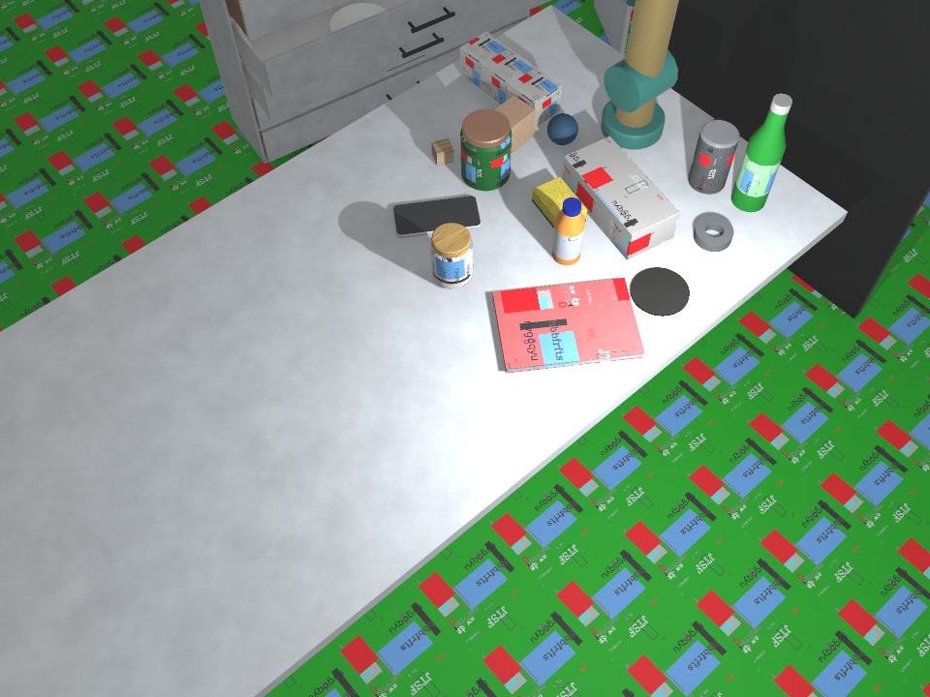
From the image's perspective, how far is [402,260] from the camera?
1.652 metres

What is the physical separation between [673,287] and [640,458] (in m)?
0.657

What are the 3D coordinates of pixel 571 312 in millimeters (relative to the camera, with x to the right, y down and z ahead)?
(172, -59, 1575)

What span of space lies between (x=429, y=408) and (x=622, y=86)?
66.6cm

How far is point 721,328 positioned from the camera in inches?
92.70

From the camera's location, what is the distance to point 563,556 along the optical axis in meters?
2.046

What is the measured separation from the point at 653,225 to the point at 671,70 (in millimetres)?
298

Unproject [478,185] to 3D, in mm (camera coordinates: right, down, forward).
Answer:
(23, -288, 1719)

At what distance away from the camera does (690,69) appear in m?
2.313

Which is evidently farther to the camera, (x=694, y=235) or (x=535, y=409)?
(x=694, y=235)

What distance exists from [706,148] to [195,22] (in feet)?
6.384

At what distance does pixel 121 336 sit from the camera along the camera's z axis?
1574 mm

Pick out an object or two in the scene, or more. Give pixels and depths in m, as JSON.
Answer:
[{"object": "phone", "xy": [435, 215], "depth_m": 1.695}, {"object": "can", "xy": [713, 157], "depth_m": 1.645}]

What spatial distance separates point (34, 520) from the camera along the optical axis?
1401 mm

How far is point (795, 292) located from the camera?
2.410 m

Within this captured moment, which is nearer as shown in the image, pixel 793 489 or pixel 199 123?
pixel 793 489

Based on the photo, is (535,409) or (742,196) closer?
(535,409)

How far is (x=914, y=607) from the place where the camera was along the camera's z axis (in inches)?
77.91
